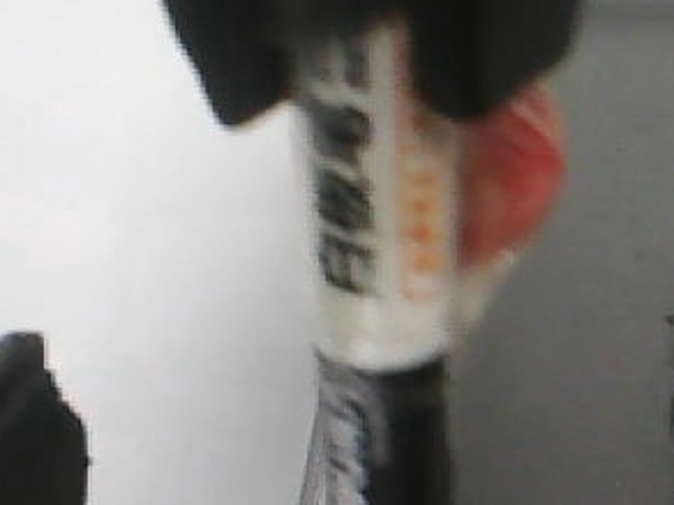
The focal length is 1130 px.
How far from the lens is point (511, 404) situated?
1041 millimetres

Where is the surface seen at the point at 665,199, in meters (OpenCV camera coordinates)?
(0.307, -0.049, 1.045)

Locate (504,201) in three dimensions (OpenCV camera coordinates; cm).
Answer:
(1.7, -0.5, 11.2)

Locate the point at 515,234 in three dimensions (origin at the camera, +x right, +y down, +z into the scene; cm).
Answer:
(1.8, -0.2, 11.4)

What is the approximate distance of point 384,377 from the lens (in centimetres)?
10.9

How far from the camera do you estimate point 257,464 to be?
0.37 m

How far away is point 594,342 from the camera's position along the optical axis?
40.54 inches

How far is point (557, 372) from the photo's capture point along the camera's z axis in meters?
1.03

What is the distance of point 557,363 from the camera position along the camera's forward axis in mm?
1036

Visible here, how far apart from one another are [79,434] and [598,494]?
3.063 ft

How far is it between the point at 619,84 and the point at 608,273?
0.19 meters

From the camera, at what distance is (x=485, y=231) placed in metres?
0.11

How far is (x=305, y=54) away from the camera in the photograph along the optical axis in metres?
0.09

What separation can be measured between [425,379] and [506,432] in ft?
3.11

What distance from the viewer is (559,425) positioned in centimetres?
102.1

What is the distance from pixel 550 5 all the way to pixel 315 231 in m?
0.03
